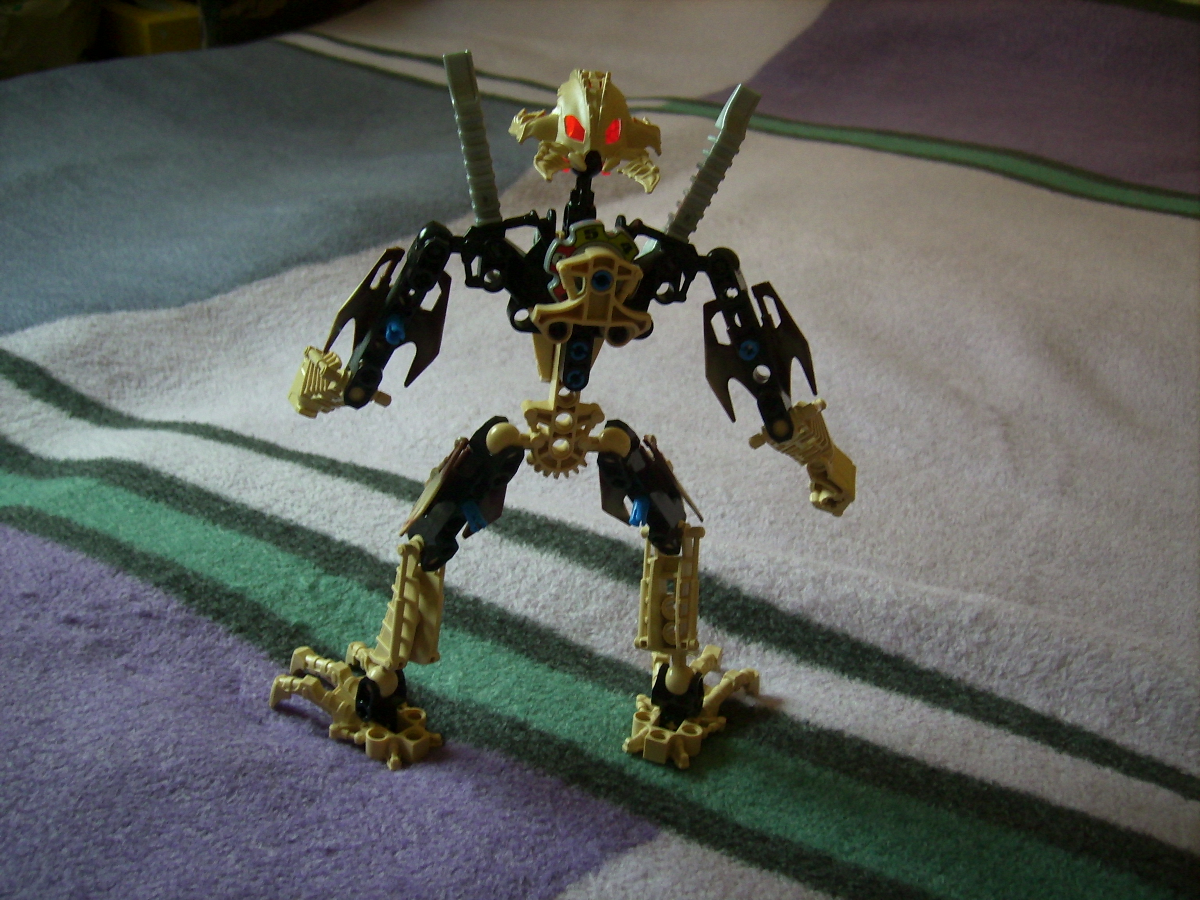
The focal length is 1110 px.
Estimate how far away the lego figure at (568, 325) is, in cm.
33.3
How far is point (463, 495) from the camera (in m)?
0.293
